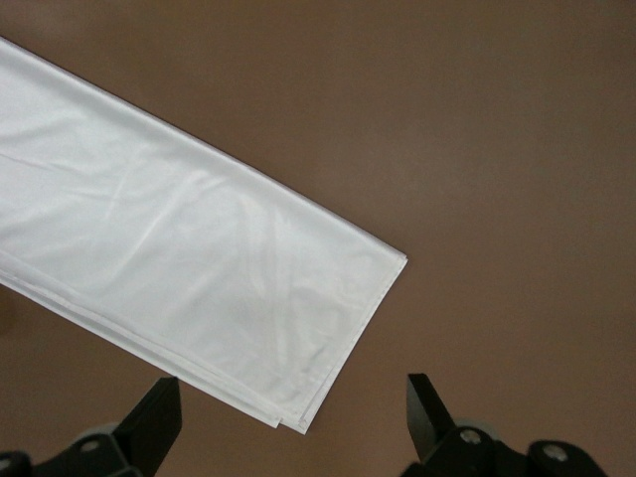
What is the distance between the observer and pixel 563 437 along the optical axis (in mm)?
623

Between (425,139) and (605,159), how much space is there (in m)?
0.277

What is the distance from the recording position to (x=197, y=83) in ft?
1.955

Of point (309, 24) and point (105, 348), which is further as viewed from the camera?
point (105, 348)

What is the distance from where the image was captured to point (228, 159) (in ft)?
1.975

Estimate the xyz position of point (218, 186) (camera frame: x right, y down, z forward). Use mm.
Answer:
(-162, -85, 607)

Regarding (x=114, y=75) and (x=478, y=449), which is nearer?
(x=478, y=449)

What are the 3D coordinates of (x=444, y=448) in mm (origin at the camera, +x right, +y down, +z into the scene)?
(33, 55, 101)

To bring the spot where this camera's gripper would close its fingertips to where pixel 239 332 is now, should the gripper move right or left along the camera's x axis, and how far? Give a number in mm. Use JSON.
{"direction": "left", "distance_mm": 120}

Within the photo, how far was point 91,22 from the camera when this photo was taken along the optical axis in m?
0.594

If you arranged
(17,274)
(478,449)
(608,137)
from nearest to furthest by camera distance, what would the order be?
(478,449) → (608,137) → (17,274)

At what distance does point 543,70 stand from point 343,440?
2.184 ft

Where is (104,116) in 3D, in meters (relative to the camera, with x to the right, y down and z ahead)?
(-0.342, -0.195, 0.604)

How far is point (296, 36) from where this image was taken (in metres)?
0.585

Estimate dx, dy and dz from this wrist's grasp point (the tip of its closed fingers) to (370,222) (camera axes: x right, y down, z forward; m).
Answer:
(0.089, -0.088, 0.441)

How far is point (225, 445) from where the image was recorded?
64.5 centimetres

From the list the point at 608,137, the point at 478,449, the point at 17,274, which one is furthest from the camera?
the point at 17,274

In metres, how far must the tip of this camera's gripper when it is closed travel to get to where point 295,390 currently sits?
0.505

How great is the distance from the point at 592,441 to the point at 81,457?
77.7 centimetres

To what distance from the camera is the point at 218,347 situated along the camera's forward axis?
0.630m

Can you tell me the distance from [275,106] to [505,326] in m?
0.502

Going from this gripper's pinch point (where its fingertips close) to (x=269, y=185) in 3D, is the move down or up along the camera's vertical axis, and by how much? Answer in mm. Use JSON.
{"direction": "up", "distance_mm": 145}

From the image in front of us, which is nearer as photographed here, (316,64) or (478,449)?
(478,449)

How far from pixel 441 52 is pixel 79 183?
23.87 inches

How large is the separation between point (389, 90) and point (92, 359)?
649mm

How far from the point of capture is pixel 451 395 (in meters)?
0.623

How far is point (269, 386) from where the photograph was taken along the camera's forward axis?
24.91 inches
